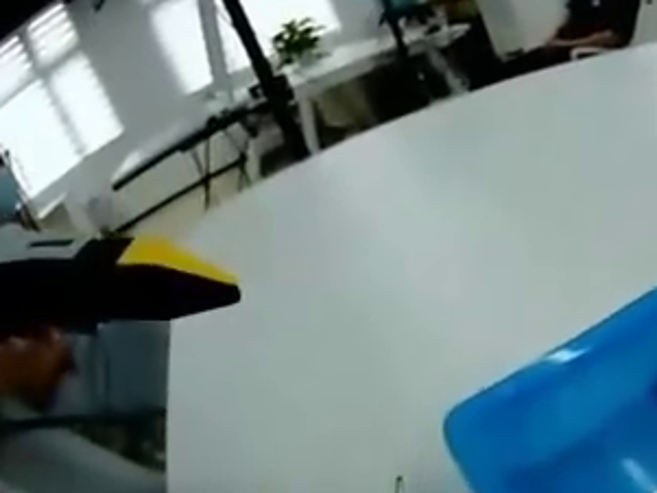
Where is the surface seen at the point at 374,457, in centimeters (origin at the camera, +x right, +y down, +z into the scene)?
(2.0, 9.7, 19.7)

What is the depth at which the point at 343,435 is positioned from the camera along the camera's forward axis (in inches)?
8.49

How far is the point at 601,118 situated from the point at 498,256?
28.7cm

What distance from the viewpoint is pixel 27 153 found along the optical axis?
3.524 m

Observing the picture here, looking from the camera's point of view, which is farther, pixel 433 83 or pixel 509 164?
pixel 433 83

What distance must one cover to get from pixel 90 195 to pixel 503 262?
167.48 inches

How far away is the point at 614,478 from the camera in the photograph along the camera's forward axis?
13.3 centimetres

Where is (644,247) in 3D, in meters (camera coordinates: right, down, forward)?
(0.198, -0.006, 0.241)

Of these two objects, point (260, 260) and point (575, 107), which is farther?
point (575, 107)

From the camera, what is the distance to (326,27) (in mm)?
3769

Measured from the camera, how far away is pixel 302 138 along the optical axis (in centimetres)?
94.9

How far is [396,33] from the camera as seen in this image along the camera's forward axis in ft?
5.337

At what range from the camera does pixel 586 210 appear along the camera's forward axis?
0.985 feet

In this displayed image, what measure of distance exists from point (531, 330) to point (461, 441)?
119mm

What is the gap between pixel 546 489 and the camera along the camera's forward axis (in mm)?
143

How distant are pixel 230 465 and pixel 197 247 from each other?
36.0 centimetres

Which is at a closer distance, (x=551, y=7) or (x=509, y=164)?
(x=509, y=164)

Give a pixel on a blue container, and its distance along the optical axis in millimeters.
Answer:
[623, 419], 152 millimeters
